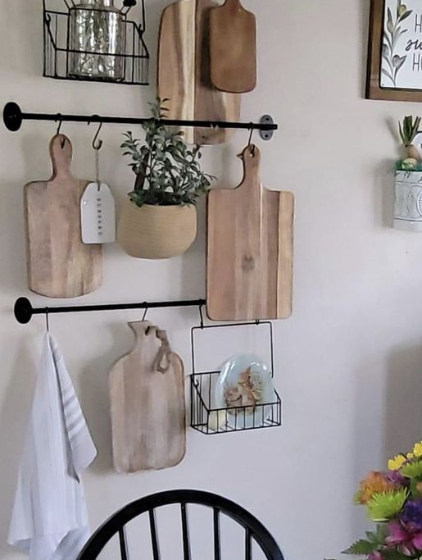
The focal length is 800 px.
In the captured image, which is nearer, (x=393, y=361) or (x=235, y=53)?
(x=235, y=53)

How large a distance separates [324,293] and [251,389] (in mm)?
344

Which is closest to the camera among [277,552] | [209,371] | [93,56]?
[277,552]

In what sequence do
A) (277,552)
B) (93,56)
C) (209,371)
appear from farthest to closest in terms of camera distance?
(209,371) → (93,56) → (277,552)

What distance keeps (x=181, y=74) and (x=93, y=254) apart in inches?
19.2

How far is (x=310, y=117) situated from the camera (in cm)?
215

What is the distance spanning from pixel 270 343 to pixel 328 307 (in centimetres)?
20

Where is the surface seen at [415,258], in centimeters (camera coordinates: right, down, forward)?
(60, -6, 235)

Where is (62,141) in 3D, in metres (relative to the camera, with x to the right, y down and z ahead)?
(-0.34, -0.32, 1.87)

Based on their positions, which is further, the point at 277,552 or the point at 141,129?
the point at 141,129

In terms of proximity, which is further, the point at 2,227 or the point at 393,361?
the point at 393,361

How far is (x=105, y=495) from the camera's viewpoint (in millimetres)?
2057

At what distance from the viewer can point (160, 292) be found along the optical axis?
6.73ft

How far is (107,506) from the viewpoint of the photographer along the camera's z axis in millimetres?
2061

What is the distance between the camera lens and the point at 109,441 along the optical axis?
2044 mm

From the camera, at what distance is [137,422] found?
200 centimetres

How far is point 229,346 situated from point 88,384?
390 millimetres

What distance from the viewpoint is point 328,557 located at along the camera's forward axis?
2.31 m

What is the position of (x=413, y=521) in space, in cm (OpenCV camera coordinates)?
(25, 30, 98)

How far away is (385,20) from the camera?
2175 millimetres

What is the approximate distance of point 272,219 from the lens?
2090 mm

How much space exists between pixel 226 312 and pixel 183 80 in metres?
0.59

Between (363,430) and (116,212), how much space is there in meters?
0.99
